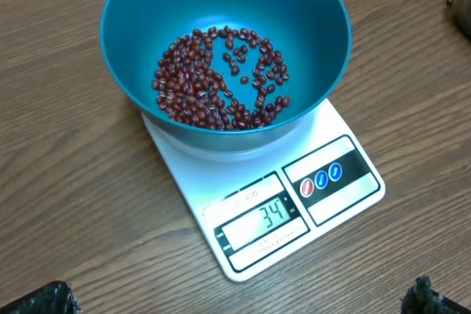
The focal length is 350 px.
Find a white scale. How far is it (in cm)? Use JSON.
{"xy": [271, 194], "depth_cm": 27.5}
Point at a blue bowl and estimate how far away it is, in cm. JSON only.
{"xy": [298, 17], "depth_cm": 27.9}
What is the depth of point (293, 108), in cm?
27.6
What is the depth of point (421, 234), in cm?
29.1
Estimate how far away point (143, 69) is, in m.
0.271
